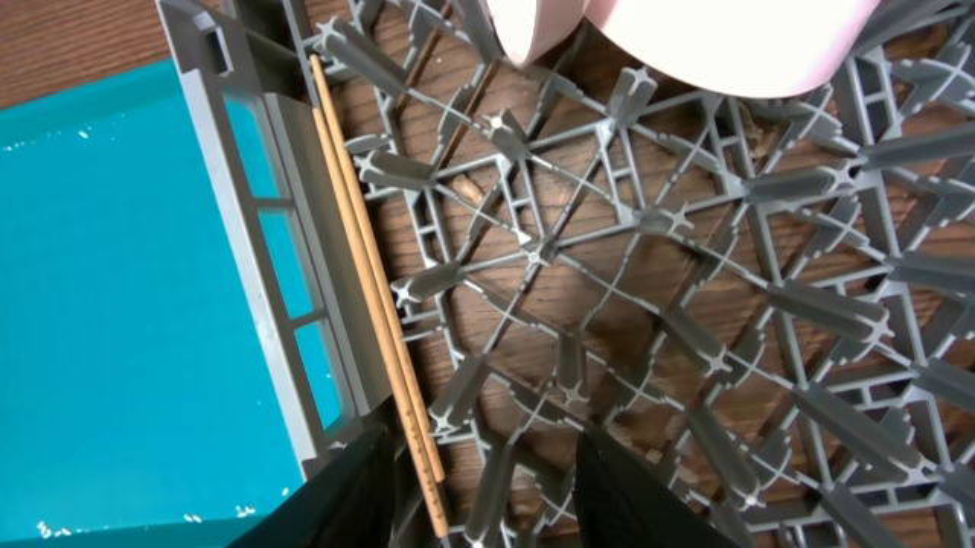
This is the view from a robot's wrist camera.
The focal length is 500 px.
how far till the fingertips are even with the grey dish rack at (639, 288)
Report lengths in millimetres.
Projected onto the approach axis, the distance from the fingertips to the grey dish rack at (639, 288) comes to 166 millimetres.
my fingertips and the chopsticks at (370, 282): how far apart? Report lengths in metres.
The distance separating the chopsticks at (370, 282) from the fingertips is 0.178 metres.
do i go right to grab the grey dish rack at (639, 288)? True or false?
true
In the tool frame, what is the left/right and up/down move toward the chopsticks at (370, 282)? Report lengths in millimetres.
To center the chopsticks at (370, 282) on the tool axis, the gripper moves 60 millimetres left and 42 millimetres down.
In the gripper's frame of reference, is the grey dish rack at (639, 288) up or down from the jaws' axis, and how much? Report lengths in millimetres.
The gripper's vertical error to the grey dish rack at (639, 288), expressed in its own frame, is 47 millimetres down.
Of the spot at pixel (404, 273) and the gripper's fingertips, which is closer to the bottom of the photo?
The gripper's fingertips are closer to the bottom edge than the spot at pixel (404, 273).
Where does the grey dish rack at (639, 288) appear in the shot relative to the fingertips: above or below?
The grey dish rack at (639, 288) appears above the fingertips in the shot.
